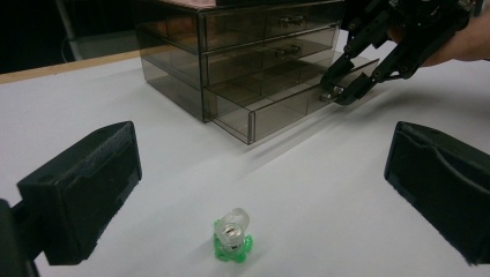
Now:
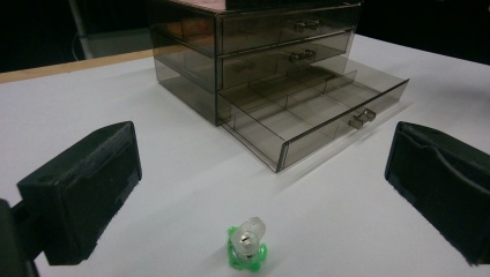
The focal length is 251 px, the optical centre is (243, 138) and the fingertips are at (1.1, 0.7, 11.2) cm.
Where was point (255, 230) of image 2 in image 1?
[239, 221]
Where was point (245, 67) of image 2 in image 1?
[231, 63]
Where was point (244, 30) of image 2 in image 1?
[228, 27]
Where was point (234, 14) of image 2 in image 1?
[216, 11]
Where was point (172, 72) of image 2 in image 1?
[160, 71]
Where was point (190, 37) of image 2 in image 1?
[175, 35]
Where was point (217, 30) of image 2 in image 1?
[200, 27]
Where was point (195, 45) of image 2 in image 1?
[181, 43]
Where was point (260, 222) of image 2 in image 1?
[244, 213]
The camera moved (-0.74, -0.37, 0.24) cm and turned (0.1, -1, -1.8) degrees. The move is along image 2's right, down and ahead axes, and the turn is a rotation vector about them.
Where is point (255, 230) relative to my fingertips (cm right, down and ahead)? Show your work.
Match in image 1: (239, 221)
Lens distortion: small
Without the rotation = (239, 221) rotated by (-0.1, 1, 1.8) degrees = (241, 221)
Parallax in x = 241 - 255 = -14 px
Pixels from centre = 241 - 243 = -2 px
Depth = (focal length * move right - pixels from centre * move ahead) / parallax = (251 * (-0.74) - (-2) * 0.24) / (-14) = (-185.74 - (-0.48)) / (-14) = -185.26 / (-14) = 13.2 cm
Right of the camera = (x - centre x) * depth / focal length = (255 - 243) * 13.2 / 251 = 0.6 cm
Down from the camera = (y - centre y) * depth / focal length = (230 - 138) * 13.2 / 251 = 4.8 cm
From the fingertips = (right, down, depth) - fingertips = (0.6, 4.8, 13.2) - (1.1, 0.7, 11.2) = (-0.5, 4.1, 2.0) cm
Would the fingertips close on that exact spot? no
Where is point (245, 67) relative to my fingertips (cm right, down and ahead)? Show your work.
Match in image 1: (231, 63)
Lens distortion: small
Without the rotation = (231, 63) rotated by (-0.1, 1, 1.8) degrees = (238, 63)
Parallax in x = 238 - 245 = -7 px, too small to triangulate
Estimated depth ≈ 23.6 cm
Right of the camera = (x - centre x) * depth / focal length = (245 - 243) * 23.6 / 251 = 0.2 cm
Down from the camera = (y - centre y) * depth / focal length = (67 - 138) * 23.6 / 251 = -6.7 cm
From the fingertips = (right, down, depth) - fingertips = (0.2, -6.7, 23.6) - (1.1, 0.7, 11.2) = (-0.9, -7.4, 12.4) cm
Would the fingertips close on that exact spot? no
